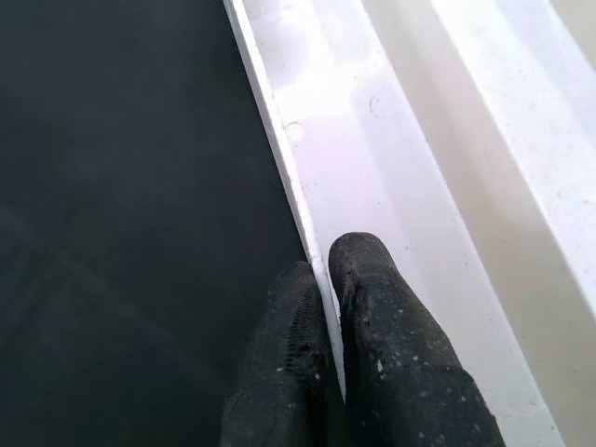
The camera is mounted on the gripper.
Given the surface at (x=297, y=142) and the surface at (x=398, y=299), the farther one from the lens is the surface at (x=297, y=142).
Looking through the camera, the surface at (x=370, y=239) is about 9.0 cm away.
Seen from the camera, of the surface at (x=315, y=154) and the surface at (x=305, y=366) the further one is the surface at (x=315, y=154).
